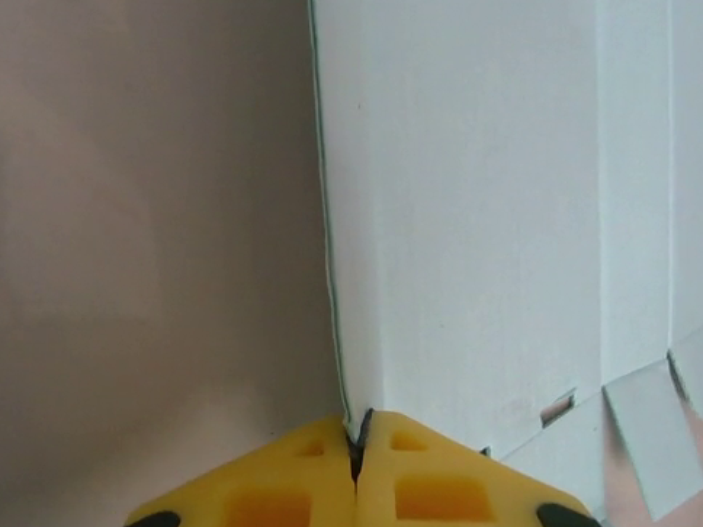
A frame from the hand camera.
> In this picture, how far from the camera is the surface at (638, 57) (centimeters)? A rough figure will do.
18 centimeters.
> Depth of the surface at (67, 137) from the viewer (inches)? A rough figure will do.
3 inches.
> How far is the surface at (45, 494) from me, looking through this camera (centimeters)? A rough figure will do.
9 centimeters.
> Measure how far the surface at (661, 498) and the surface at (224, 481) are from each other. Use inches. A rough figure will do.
8 inches.
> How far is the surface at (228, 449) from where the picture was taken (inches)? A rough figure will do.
4 inches.
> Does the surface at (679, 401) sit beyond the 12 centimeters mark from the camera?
Yes.
